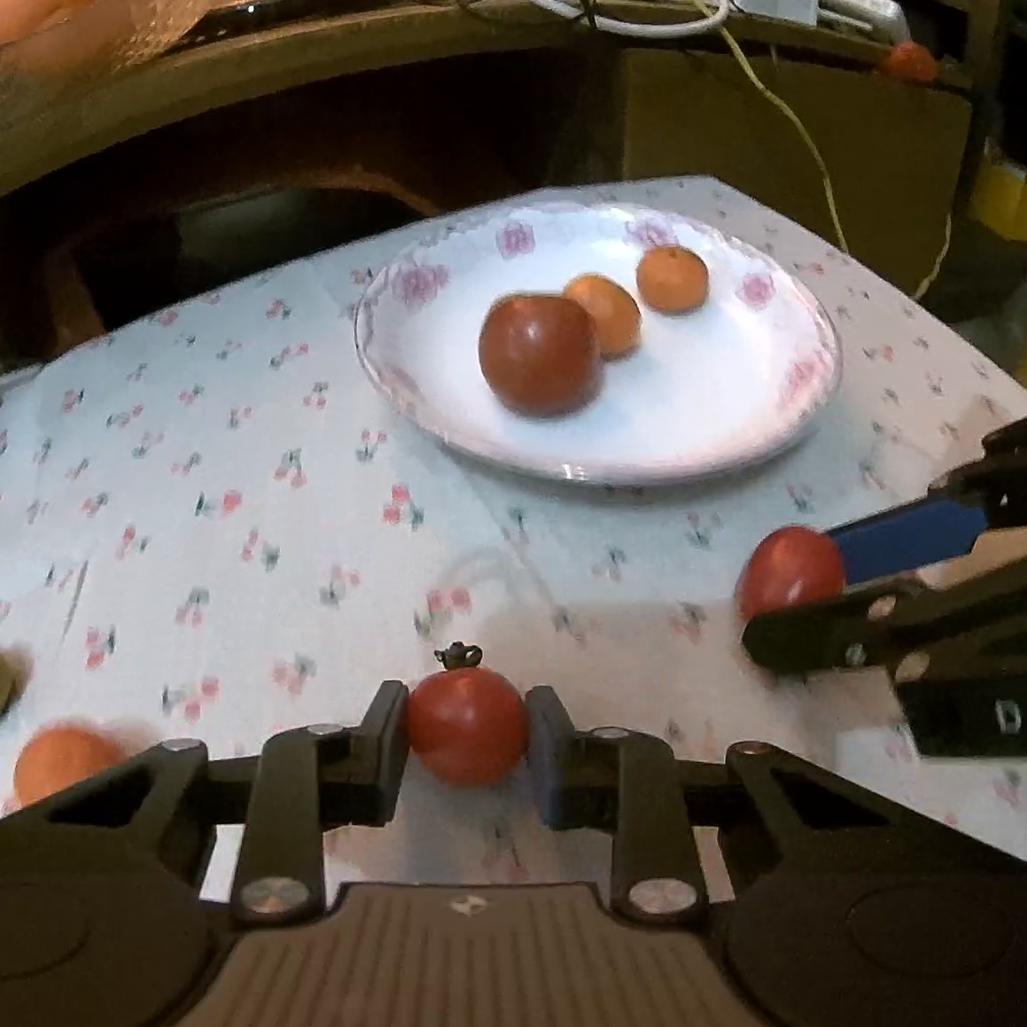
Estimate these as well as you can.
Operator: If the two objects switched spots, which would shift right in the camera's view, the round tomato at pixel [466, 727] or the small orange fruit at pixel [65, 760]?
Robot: the small orange fruit
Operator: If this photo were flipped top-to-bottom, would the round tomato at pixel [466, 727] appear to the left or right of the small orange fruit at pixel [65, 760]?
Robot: right
